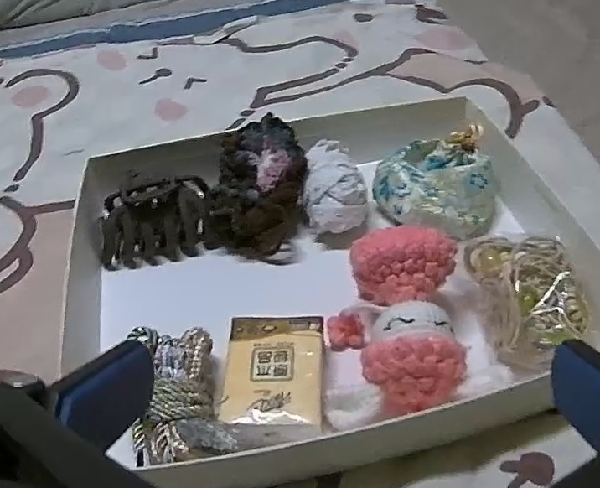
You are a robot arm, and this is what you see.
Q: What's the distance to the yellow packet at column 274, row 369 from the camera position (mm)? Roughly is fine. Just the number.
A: 329
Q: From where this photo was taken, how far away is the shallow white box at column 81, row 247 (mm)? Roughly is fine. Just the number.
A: 406
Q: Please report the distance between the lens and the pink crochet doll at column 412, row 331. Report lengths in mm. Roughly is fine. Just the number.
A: 313
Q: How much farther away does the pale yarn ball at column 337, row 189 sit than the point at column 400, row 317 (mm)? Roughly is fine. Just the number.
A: 103
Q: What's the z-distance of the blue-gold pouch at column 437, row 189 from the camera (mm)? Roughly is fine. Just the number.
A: 431
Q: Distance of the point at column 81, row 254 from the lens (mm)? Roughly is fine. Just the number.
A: 403
